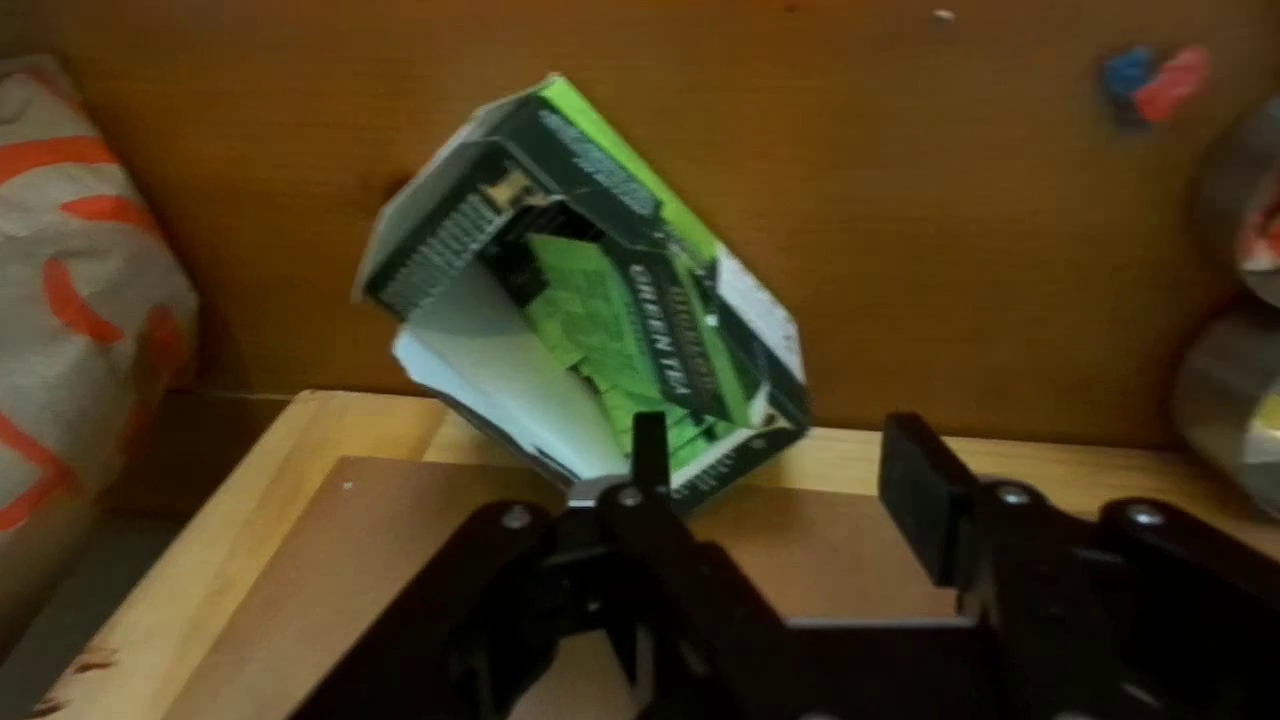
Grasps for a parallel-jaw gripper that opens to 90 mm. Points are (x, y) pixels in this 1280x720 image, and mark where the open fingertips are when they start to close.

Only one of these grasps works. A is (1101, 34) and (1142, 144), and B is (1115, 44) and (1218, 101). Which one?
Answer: A

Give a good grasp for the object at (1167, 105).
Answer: [[1140, 13], [1150, 145]]

